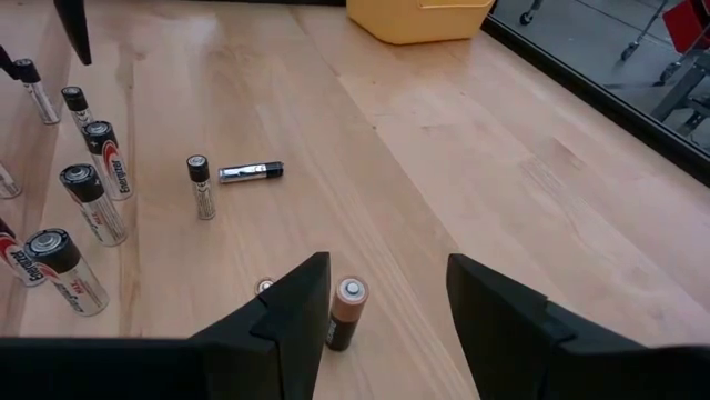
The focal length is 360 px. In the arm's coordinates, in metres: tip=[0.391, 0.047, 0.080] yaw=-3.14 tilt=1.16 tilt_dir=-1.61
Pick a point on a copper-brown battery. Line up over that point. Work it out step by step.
Copper-brown battery: pixel (346, 311)
Spot straight below the gripper: (359, 375)
Error right in the picture ~ -0.010 m
Error up in the picture ~ 0.011 m
Picture right, in the arm's axes = (cos(yaw), sin(yaw)) = (cos(-3.14), sin(-3.14)) = (-1.000, -0.002)
Picture up, in the arm's axes = (-sin(yaw), cos(yaw)) = (0.002, -1.000)
Move = error right * picture right + error up * picture up = -0.010 * (-1.000, -0.002) + 0.011 * (0.002, -1.000) = (0.010, -0.011) m
New position = tip + move = (0.391, 0.047) + (0.010, -0.011) = (0.401, 0.036) m
Length of the move = sqrt(0.010**2 + (-0.011)**2) = 0.015 m
Lined up before the move (within 0.02 m)? 0.015 < 0.02, so yes
